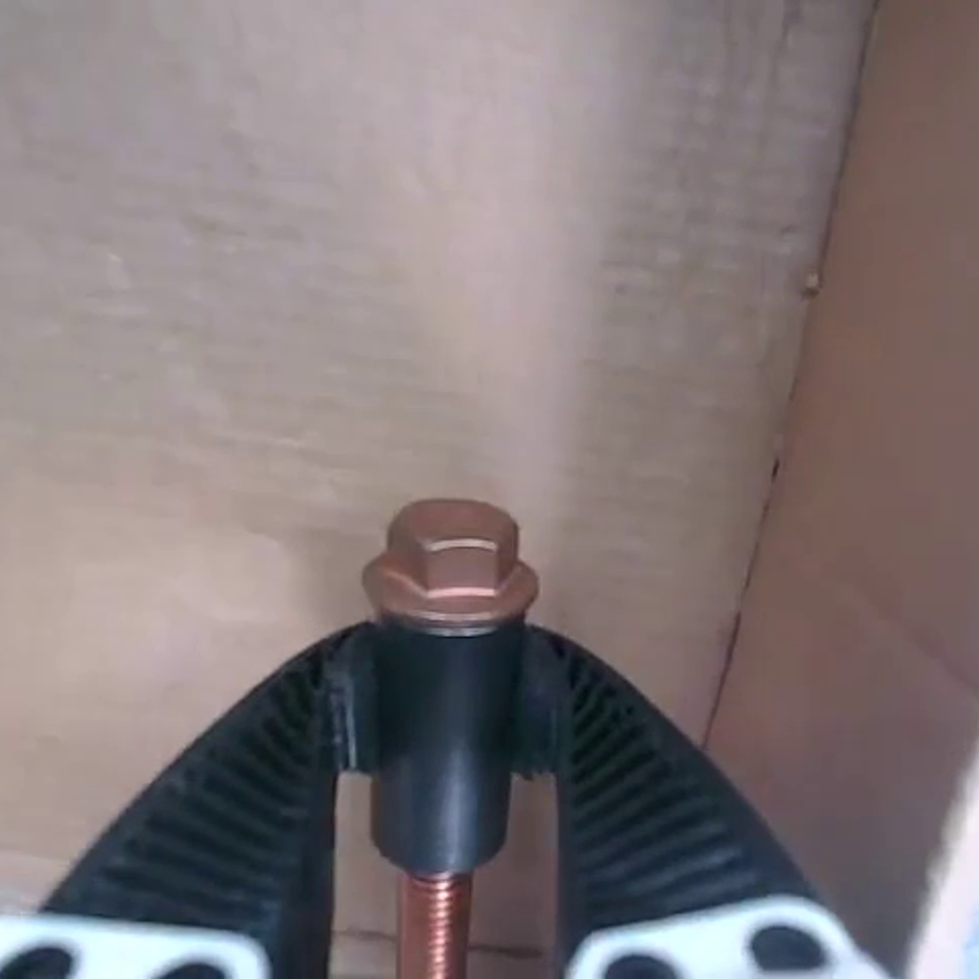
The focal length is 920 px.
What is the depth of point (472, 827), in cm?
12.0
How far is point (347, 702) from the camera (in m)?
0.11
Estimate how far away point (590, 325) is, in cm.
14.3
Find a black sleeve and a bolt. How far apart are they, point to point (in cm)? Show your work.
Black sleeve: at (441, 759), depth ≈ 11.5 cm
Bolt: at (451, 561), depth ≈ 10.9 cm
Gap in the image plane ≈ 2.5 cm
Depth gap = 11.5 - 10.9 = 0.6 cm
Total distance = sqrt(gap in the image plane^2 + depth gap^2) = sqrt(2.5^2 + 0.6^2) = 2.6 cm
